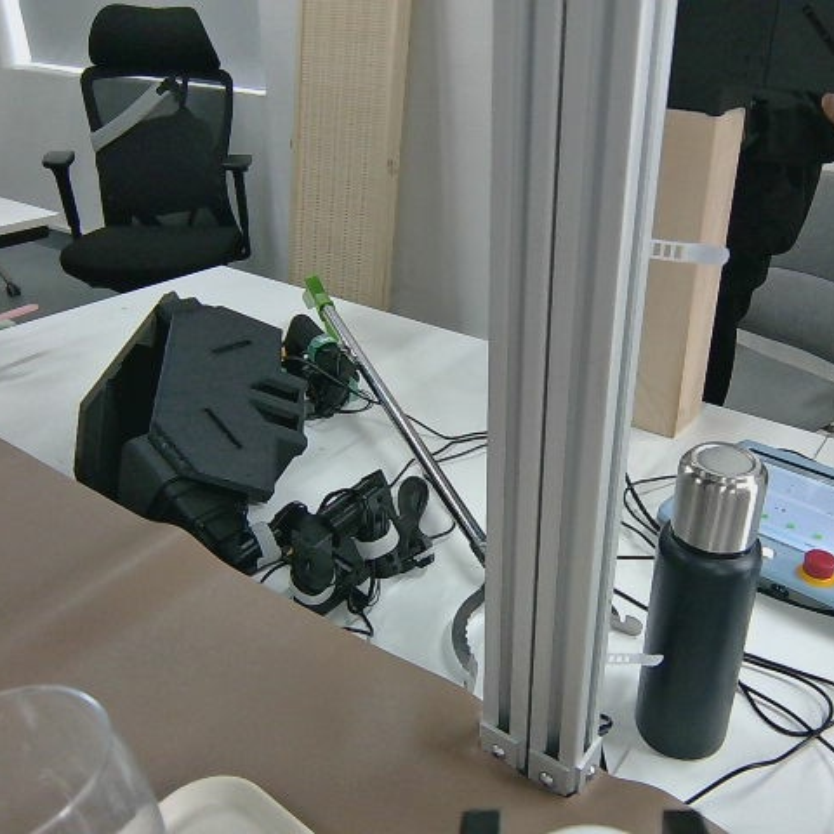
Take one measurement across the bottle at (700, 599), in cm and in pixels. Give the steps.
True size ≈ 6.6 cm
Endpoints: (652, 593), (750, 607)
Size in the image = √((750 − 652)² + (607 − 593)²) = 99 px
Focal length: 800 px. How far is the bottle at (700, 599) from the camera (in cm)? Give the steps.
Distance from the camera = focal length × true size / size in the image = 800 × 6.6 / 99 = 53.3 cm
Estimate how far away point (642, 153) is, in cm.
30.5
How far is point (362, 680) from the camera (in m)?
0.53
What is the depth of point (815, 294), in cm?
202.7
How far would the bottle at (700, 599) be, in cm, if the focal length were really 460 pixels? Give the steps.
Distance from the camera = focal length × true size / size in the image = 460 × 6.6 / 99 = 30.7 cm
